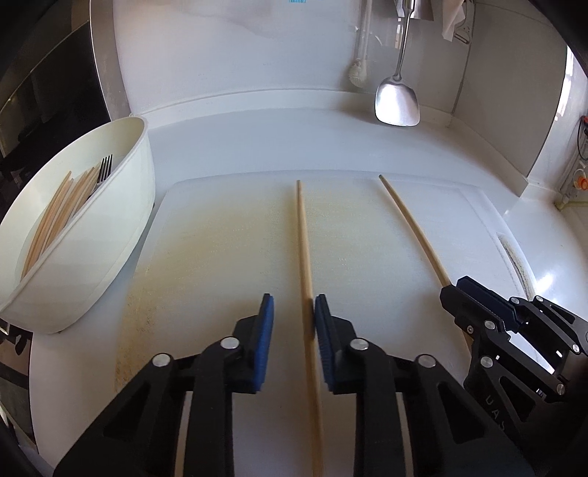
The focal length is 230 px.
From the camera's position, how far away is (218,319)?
0.408 feet

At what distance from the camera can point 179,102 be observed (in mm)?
333

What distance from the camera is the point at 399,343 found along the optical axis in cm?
11.6

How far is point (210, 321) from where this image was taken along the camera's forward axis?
12.3 cm

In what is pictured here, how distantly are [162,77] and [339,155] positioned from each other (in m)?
0.369

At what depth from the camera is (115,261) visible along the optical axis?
0.134 m

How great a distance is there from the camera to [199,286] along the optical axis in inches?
5.41

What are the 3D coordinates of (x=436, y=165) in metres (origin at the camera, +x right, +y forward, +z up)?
(0.206, 0.266, 0.116)

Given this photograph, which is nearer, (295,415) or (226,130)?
(295,415)

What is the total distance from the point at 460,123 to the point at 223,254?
580 mm

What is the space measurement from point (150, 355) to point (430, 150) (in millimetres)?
427

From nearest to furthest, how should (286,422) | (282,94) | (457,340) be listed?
(286,422) < (457,340) < (282,94)

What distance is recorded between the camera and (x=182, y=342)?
0.373 feet

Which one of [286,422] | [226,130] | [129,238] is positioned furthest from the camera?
[226,130]

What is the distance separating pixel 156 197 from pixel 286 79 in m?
0.320

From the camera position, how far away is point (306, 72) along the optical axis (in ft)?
1.082

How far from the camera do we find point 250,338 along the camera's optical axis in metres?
0.080

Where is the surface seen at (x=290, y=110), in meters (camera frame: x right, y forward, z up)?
(-0.007, 0.365, 0.251)

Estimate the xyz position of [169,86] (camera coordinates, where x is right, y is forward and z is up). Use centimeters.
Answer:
(-23.8, 30.1, 30.5)

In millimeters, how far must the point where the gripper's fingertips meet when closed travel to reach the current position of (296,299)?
3

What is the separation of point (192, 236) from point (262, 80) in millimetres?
346

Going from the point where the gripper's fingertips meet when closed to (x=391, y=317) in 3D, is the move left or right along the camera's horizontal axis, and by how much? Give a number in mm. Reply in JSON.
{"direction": "right", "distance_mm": 61}

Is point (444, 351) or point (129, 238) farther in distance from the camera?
point (129, 238)

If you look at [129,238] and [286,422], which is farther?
[129,238]

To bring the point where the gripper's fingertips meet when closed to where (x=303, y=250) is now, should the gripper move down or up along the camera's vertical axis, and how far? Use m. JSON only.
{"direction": "up", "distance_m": 0.032}

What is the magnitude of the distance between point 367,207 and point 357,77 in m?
0.322

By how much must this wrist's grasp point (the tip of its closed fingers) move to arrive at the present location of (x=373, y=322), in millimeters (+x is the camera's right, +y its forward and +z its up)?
(47, -6, -12)
